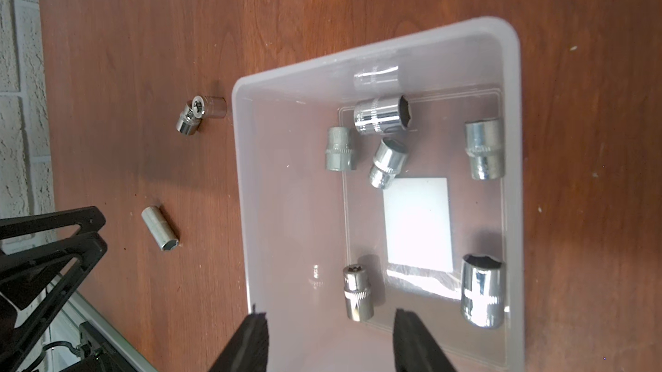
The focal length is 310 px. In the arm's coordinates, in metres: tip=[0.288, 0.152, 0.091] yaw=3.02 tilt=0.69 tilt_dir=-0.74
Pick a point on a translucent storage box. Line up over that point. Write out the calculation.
Translucent storage box: at (315, 226)
Going straight down, the gripper lands at: (422, 246)
Gap right in the image ≈ -0.053 m
Gap up in the image ≈ 0.008 m
Image right, in the arm's axes = (cos(yaw), sin(yaw)) = (cos(3.02), sin(3.02)) = (-0.993, 0.121)
Image up, in the arm's axes = (-sin(yaw), cos(yaw)) = (-0.121, -0.993)
Move = gap right × image right + gap up × image up = -0.053 × (-0.993, 0.121) + 0.008 × (-0.121, -0.993) = (0.052, -0.014) m
Target = tip + move = (0.288, 0.152) + (0.052, -0.014) = (0.340, 0.138) m
Distance to move = √(0.052² + (-0.014)²) = 0.054 m
Already lined up (within 0.02 m)? 0.054 ≥ 0.02, so no
